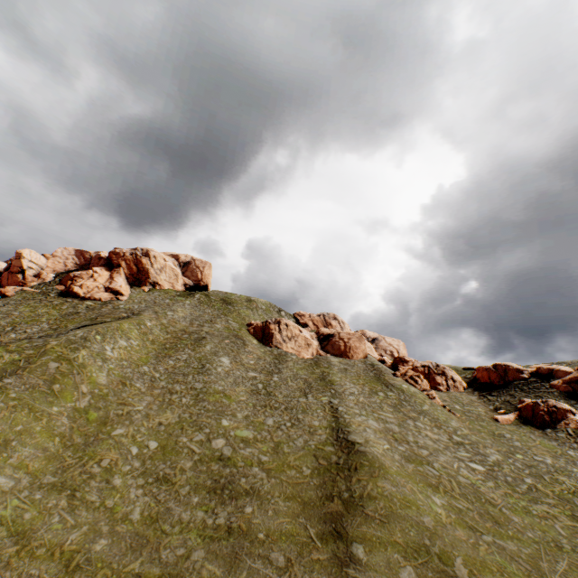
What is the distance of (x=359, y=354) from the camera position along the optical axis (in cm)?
5575

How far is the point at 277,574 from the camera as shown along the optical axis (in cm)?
1560

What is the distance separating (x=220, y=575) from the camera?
1551 cm

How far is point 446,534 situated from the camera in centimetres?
1858

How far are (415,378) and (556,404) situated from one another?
680 inches

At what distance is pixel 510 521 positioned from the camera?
69.4 feet

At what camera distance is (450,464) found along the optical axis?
89.6 feet

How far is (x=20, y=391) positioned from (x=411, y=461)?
35.4 m

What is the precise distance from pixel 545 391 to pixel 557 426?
902 cm

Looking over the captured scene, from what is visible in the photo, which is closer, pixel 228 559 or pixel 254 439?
pixel 228 559

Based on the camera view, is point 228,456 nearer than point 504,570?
No

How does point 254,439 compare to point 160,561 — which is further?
point 254,439

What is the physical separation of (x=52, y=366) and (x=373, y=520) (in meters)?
32.5

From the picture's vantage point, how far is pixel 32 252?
66625mm

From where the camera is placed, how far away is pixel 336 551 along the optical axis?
16.8 metres

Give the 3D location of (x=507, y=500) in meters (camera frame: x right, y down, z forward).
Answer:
(17.82, 17.30, 23.61)

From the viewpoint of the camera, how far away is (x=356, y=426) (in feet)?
99.3

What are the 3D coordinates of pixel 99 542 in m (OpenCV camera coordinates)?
(-10.98, 14.70, 16.77)

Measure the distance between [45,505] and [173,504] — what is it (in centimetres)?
766

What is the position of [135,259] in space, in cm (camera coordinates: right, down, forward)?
(-3810, -726, 7150)

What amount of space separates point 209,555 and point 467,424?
114ft

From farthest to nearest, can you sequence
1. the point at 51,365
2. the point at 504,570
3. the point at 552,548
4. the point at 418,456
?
1. the point at 51,365
2. the point at 418,456
3. the point at 552,548
4. the point at 504,570

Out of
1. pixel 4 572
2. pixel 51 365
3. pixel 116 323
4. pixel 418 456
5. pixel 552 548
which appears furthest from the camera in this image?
pixel 116 323
